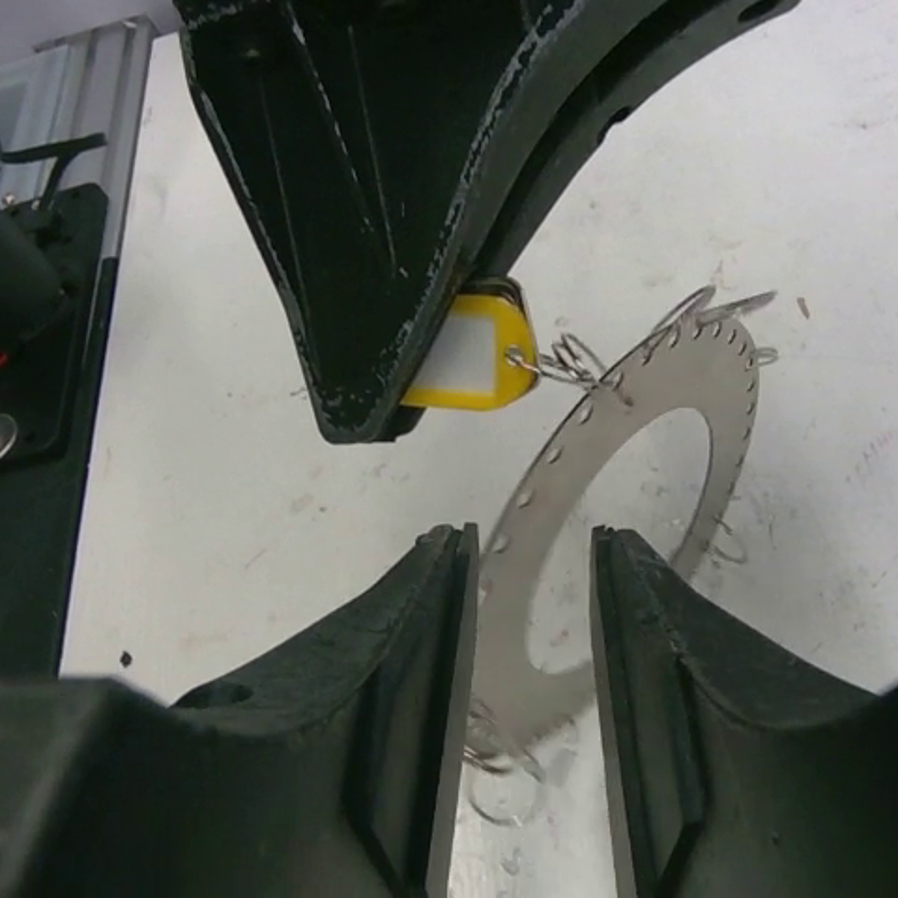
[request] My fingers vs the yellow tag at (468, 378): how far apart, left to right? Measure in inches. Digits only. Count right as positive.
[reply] -0.5
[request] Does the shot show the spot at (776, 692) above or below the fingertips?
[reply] Below.
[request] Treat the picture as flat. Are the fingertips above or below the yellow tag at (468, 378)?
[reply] Below.
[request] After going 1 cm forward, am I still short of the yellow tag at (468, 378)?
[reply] Yes.
